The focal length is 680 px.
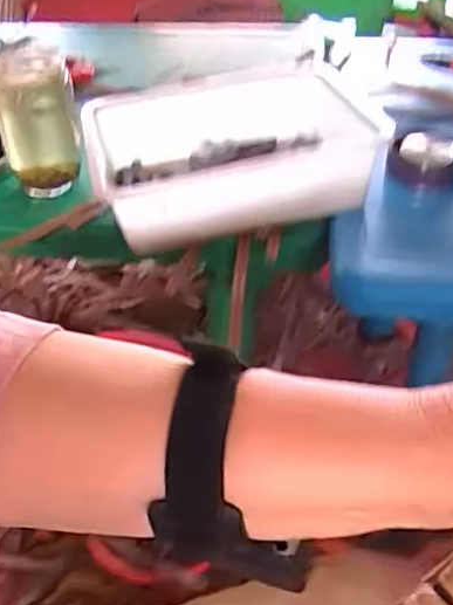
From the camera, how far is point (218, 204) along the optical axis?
23.50 inches

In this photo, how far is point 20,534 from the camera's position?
3.034 feet

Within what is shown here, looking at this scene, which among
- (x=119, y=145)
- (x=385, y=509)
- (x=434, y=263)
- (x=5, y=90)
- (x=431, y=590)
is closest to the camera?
(x=385, y=509)

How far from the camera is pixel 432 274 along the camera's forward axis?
1.931 feet

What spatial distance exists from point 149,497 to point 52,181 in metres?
0.522

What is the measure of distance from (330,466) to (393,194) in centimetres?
48.9

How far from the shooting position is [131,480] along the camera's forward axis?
0.848 ft

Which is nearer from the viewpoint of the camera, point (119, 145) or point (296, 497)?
point (296, 497)

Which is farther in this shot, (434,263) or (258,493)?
(434,263)

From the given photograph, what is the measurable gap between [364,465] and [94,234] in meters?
0.497

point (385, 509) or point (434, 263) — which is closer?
point (385, 509)

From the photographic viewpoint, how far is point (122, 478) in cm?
25.8

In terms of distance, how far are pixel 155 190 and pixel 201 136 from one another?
8.42 inches

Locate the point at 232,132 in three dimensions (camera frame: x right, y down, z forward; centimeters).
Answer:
(0.7, -19.4, 76.6)

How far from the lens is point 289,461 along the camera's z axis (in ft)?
0.817

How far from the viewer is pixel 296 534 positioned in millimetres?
263

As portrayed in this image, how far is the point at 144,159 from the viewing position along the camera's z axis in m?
0.773

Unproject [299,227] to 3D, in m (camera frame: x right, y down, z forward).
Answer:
(0.069, -0.072, 0.652)

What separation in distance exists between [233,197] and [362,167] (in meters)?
0.132

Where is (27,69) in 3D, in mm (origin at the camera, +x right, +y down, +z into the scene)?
(-202, -236, 671)

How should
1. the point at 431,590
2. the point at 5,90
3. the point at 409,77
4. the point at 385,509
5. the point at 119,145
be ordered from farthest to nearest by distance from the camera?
the point at 409,77 > the point at 119,145 > the point at 5,90 > the point at 431,590 > the point at 385,509

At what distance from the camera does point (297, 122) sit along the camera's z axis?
0.757 m

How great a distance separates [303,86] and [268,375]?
555 millimetres
